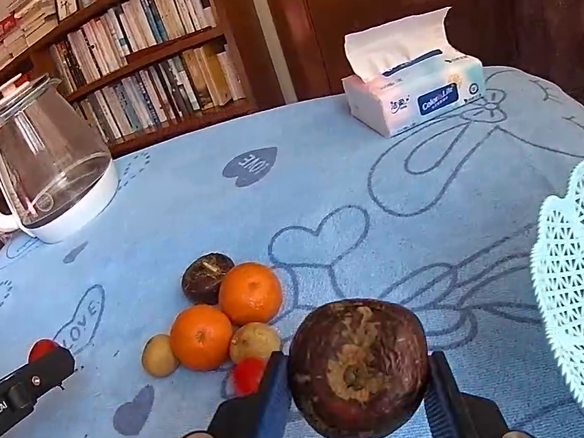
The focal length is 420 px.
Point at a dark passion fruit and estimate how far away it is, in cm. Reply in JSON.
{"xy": [356, 365], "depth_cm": 10.8}
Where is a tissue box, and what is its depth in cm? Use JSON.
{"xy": [436, 79], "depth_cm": 38.3}
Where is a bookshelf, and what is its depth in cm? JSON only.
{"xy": [234, 27], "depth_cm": 109.8}
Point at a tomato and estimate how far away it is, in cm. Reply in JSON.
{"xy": [249, 367], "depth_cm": 20.9}
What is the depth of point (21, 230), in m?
0.478
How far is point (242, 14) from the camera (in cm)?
113.3
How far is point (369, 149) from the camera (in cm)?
38.7
